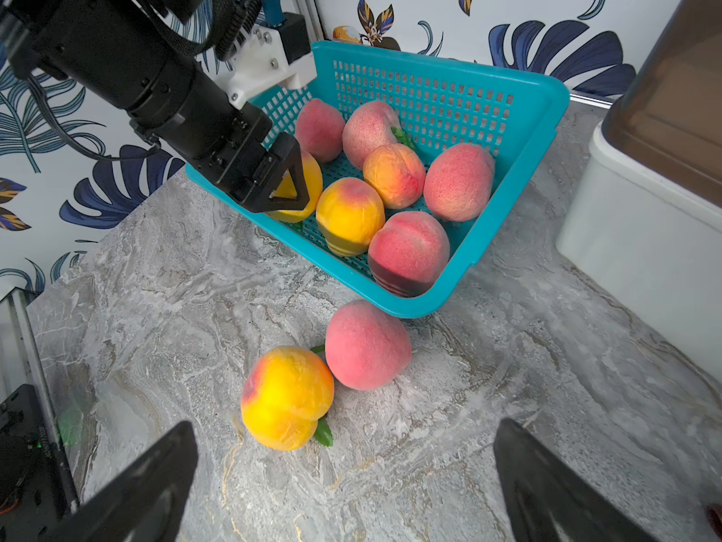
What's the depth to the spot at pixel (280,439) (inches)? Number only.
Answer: 9.6
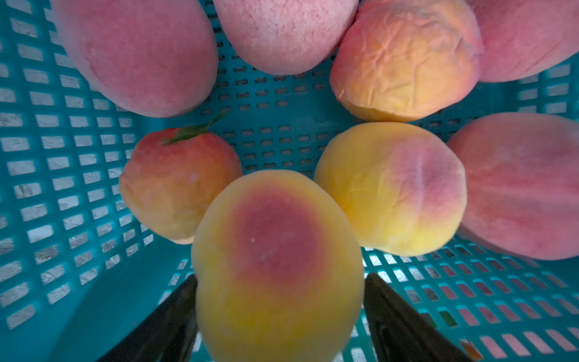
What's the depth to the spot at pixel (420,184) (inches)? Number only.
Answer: 3.6
